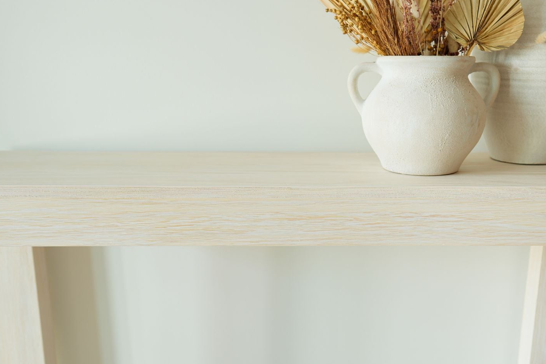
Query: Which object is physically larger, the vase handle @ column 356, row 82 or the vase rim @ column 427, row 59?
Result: the vase rim
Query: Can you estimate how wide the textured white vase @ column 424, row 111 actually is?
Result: about 0.21 m
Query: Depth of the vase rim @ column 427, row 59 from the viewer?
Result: about 0.99 m
